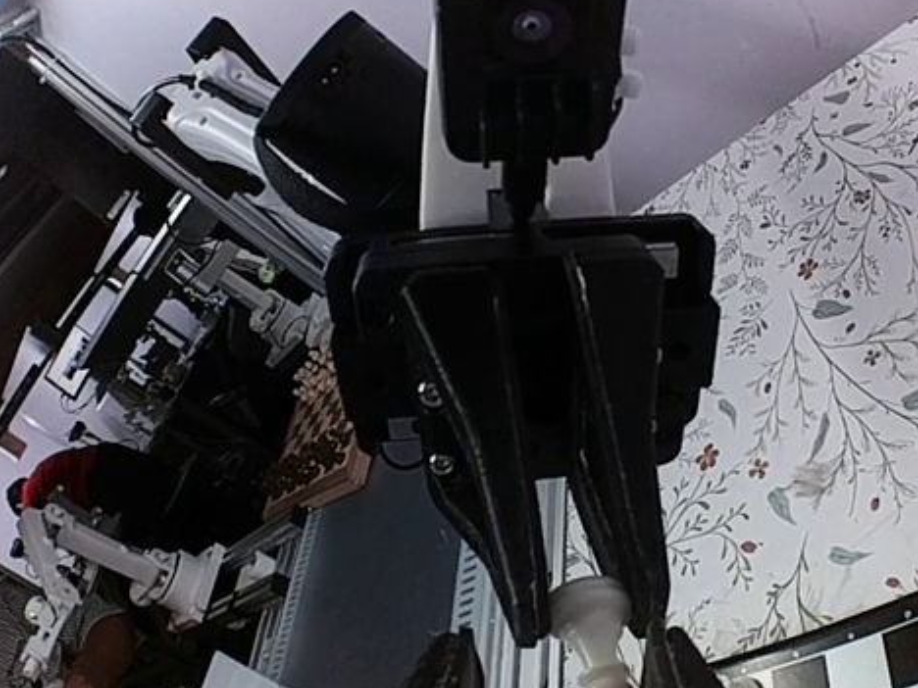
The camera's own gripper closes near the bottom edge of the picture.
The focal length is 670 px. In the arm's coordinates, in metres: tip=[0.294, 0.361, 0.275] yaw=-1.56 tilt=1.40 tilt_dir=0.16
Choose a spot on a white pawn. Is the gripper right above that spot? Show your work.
White pawn: pixel (599, 663)
Going straight down, the gripper lands at: (583, 666)
Gap right in the image ≈ 0.003 m
Gap up in the image ≈ 0.000 m
Image right, in the arm's axes = (cos(yaw), sin(yaw)) = (cos(-1.56), sin(-1.56)) = (0.011, -1.000)
Image up, in the arm's axes = (-sin(yaw), cos(yaw)) = (1.000, 0.011)
Move = gap right × image right + gap up × image up = 0.003 × (0.011, -1.000) + 0.000 × (1.000, 0.011) = (0.000, -0.003) m
New position = tip + move = (0.294, 0.361) + (0.000, -0.003) = (0.294, 0.358) m
Length of the move = √(0.000² + (-0.003)²) = 0.003 m
Lined up (within 0.02 m)? 0.003 < 0.02, so yes
